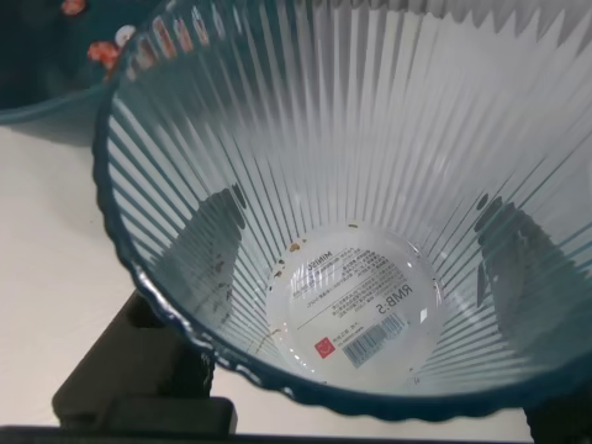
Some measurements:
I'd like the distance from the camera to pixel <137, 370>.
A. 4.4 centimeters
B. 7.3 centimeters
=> B
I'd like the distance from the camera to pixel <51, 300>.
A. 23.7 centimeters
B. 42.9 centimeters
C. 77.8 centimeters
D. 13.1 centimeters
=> A
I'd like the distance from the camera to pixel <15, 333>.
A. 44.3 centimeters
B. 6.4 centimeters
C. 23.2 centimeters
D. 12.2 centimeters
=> C
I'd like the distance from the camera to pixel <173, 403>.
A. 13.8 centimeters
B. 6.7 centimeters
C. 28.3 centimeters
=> B
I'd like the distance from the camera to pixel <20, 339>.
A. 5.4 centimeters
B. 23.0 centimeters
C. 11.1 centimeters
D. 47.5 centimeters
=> B
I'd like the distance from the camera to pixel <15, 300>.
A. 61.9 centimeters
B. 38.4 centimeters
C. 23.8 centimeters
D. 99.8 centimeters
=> C
